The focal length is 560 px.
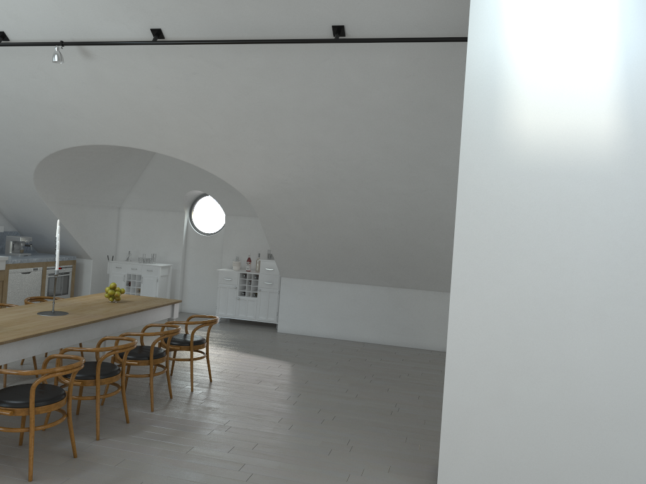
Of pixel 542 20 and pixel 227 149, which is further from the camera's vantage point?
pixel 227 149

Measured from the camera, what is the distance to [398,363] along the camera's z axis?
755 centimetres

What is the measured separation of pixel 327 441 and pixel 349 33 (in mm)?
3662

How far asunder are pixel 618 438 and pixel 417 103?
3.59m

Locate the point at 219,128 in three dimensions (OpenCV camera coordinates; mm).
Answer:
(-1226, -1154, 6645)

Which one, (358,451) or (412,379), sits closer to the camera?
(358,451)

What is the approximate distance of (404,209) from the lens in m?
7.18

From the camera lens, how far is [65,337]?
4.71m

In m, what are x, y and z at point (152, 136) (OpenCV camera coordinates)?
(-2.13, -1.11, 7.00)

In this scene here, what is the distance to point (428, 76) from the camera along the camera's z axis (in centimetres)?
548

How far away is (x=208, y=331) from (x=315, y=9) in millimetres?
3486

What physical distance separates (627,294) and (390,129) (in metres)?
3.32

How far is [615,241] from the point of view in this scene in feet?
11.1

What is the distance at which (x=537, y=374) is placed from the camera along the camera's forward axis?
3.47m

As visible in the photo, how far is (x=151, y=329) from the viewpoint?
8.72 metres

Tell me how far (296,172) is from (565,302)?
13.7 ft

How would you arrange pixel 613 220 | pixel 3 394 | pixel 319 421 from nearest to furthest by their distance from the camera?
pixel 613 220
pixel 3 394
pixel 319 421

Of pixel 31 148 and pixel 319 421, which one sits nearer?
pixel 319 421

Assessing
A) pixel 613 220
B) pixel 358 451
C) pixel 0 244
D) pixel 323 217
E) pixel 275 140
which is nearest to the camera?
pixel 613 220

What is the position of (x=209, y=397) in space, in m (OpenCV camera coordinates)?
(-1.13, 1.72, 5.57)

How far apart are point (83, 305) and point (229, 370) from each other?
72.7 inches

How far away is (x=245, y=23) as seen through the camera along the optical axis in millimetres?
5403

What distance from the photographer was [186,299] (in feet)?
34.5
